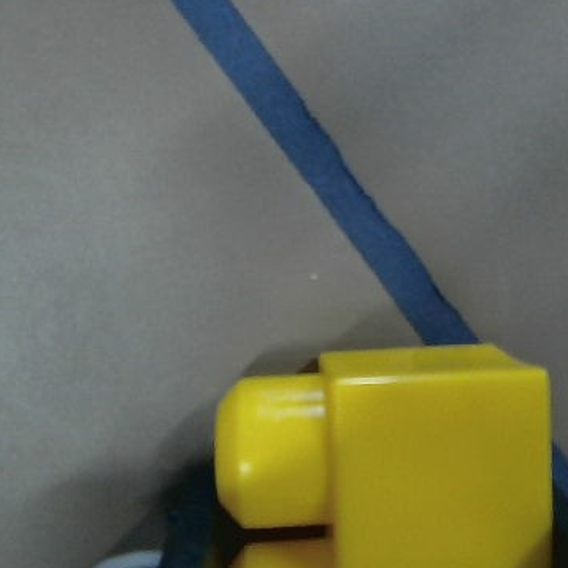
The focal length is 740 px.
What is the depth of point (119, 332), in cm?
14.7
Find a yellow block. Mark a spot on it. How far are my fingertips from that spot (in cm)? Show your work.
Where the fingertips would meet: at (381, 501), depth ~ 16.0 cm
Yellow block: at (418, 449), depth ~ 12.4 cm
Forward = object depth - fingertip depth = 12.4 - 16.0 = -3.6 cm
Right of the fingertips ~ 0.3 cm
Down from the fingertips ~ -2.2 cm
Total distance = sqrt(forward**2 + right**2 + down**2) = sqrt((-3.6)**2 + 0.3**2 + (-2.2)**2) = 4.2 cm
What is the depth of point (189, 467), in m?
0.150
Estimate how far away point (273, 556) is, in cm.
13.2
